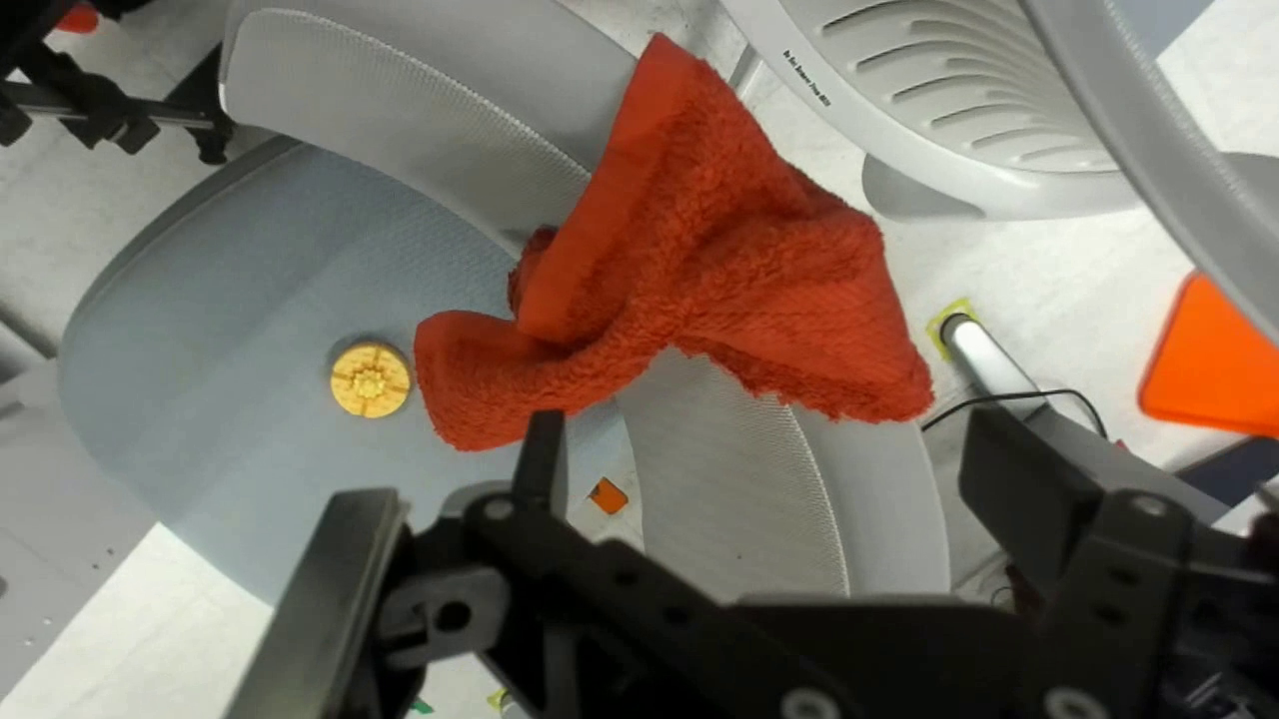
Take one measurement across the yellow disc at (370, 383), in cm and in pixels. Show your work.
Real size ≈ 7.2 cm
Opposite edges: (370, 343), (370, 417)
Apparent size = 417 - 343 = 74 px
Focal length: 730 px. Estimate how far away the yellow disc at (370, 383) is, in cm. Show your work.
Depth = focal length * real size / apparent size = 730 * 7.2 / 74 = 71.0 cm
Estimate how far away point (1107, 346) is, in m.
1.310
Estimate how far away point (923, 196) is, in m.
0.676
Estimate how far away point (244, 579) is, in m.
0.761
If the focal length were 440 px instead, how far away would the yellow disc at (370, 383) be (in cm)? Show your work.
Depth = focal length * real size / apparent size = 440 * 7.2 / 74 = 42.8 cm
